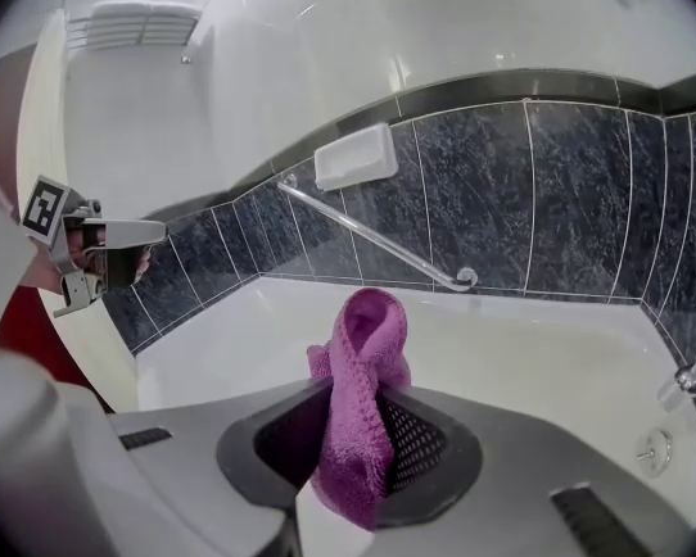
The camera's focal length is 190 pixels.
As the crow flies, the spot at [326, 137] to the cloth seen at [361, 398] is 22.8 in.
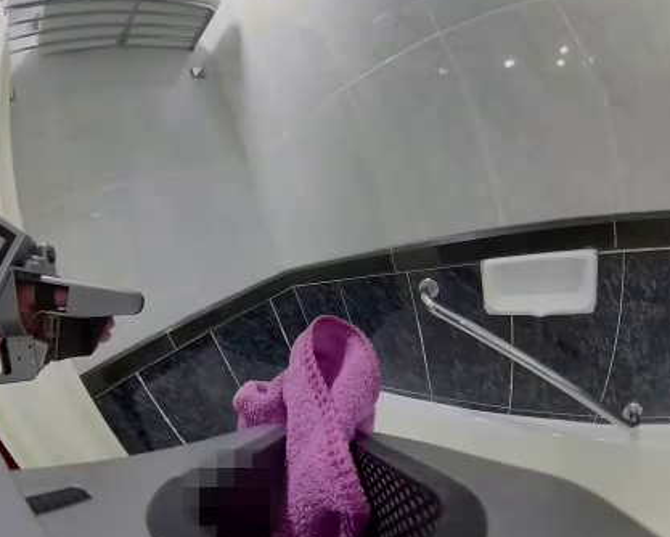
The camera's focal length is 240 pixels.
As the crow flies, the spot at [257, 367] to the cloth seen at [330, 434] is 28.9 in.
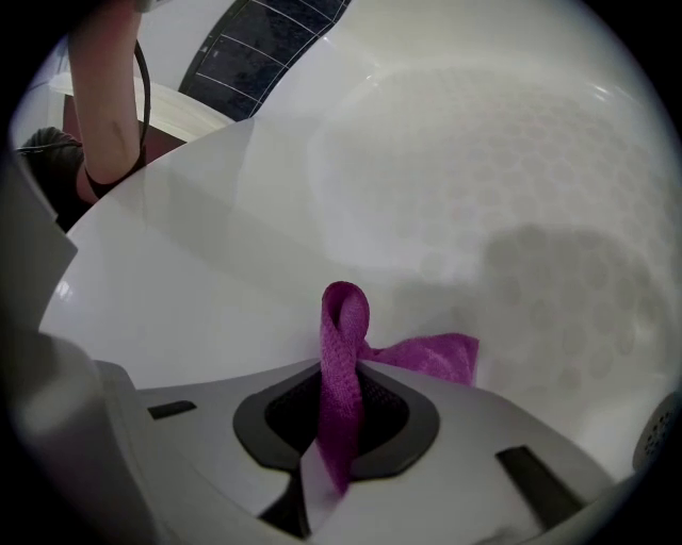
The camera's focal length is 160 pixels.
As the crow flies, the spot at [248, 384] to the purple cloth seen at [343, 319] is 2.6 in.
